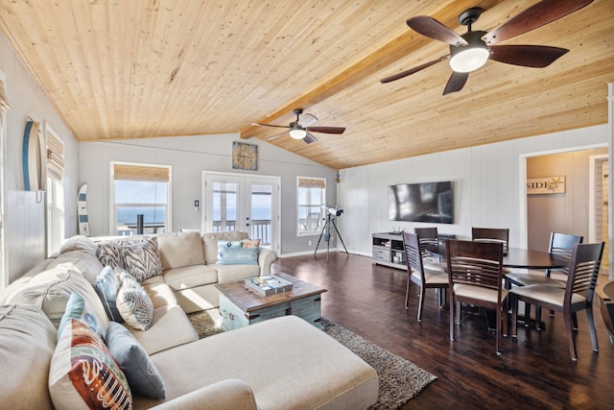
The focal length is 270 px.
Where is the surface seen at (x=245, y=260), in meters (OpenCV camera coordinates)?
(-0.83, 0.75, 3.62)

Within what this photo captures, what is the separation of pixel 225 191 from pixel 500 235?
4980 millimetres

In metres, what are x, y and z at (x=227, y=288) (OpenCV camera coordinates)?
(-0.79, 0.83, 2.69)

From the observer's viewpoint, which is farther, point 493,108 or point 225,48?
point 493,108

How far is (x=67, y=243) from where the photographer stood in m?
2.63

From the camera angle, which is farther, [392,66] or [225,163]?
[225,163]

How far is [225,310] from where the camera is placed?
8.52ft

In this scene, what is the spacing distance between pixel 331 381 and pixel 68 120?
168 inches

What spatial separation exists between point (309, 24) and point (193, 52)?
41.2 inches

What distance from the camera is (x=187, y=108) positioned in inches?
152

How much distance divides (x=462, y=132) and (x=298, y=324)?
4244 mm

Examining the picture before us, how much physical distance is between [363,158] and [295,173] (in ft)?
5.74

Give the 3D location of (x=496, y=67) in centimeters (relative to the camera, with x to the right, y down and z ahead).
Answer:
(206, -149, 293)

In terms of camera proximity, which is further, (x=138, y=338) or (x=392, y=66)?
(x=392, y=66)

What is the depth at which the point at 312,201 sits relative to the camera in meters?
7.32

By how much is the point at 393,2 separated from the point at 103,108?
11.0 ft

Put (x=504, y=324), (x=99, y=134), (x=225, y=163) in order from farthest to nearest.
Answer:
1. (x=225, y=163)
2. (x=99, y=134)
3. (x=504, y=324)

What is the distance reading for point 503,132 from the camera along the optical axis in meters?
4.25

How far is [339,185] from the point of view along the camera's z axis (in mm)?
7742

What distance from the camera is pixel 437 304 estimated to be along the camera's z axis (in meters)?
3.34

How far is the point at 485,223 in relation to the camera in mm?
4746

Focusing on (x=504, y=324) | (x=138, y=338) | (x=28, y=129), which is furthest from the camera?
(x=504, y=324)

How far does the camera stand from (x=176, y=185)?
5277mm
